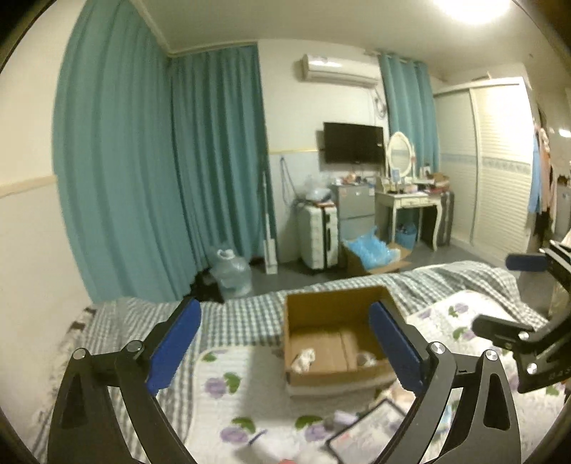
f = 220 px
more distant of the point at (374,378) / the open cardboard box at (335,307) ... The open cardboard box at (335,307)
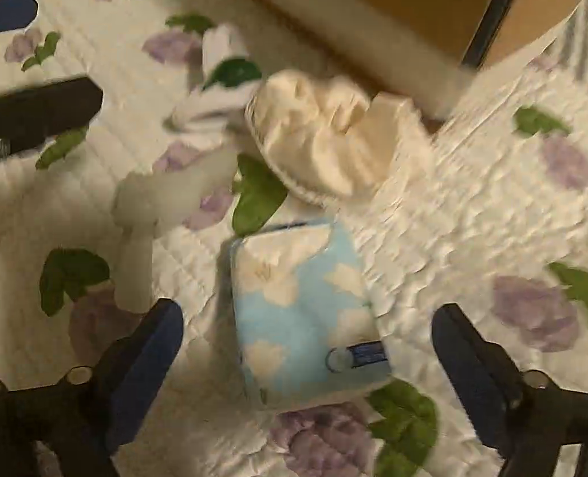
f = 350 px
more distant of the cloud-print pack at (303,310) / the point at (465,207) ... The point at (465,207)
